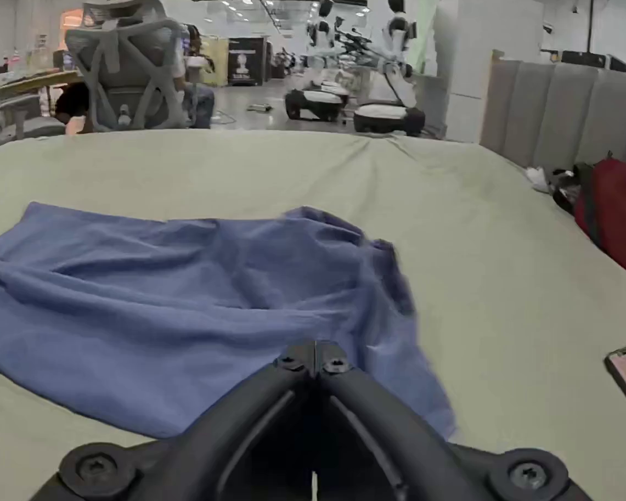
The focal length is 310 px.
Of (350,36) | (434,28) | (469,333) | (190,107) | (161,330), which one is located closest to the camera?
(161,330)

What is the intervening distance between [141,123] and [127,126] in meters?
0.066

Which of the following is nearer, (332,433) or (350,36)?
(332,433)

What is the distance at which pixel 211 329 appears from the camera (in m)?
0.263

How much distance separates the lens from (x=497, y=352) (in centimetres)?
26.2

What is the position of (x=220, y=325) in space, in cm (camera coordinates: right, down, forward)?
(-8.2, 6.8, 26.8)

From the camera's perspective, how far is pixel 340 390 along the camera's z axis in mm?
83

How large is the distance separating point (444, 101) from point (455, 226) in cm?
291.4

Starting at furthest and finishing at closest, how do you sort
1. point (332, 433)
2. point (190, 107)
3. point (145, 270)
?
1. point (190, 107)
2. point (145, 270)
3. point (332, 433)

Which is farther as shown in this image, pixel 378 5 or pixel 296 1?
pixel 296 1

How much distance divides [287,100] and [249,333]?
11.889 feet

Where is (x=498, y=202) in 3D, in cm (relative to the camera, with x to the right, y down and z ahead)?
(38.1, -8.8, 56.3)

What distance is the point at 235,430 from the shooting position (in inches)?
2.66

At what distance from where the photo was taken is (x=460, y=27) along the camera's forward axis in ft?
7.203

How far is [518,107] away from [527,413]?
932 mm

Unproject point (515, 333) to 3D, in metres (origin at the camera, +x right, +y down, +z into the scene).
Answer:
(0.212, 0.095, 0.281)

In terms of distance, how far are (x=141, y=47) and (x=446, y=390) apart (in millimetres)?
1340

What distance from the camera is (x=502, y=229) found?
47.1 cm

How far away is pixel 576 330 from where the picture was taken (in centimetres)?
27.3

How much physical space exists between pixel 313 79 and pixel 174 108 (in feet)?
8.883

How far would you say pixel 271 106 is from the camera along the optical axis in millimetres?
4249

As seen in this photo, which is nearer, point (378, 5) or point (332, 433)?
point (332, 433)

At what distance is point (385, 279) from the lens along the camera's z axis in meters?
0.292
